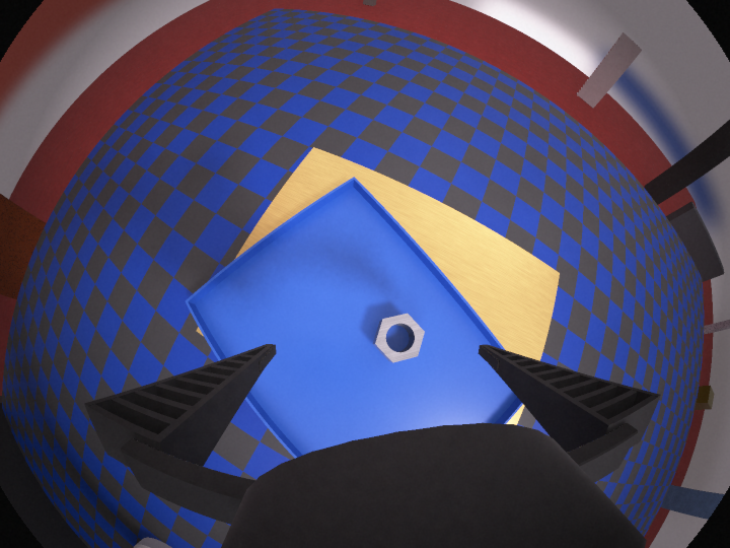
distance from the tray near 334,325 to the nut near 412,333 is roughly 6 centimetres
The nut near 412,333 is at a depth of 19 centimetres.
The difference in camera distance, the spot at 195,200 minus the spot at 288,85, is -5 centimetres.
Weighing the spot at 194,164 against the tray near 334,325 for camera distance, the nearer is the tray near 334,325.
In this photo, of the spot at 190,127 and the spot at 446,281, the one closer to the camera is the spot at 446,281.
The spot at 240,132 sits 25 centimetres from the camera.
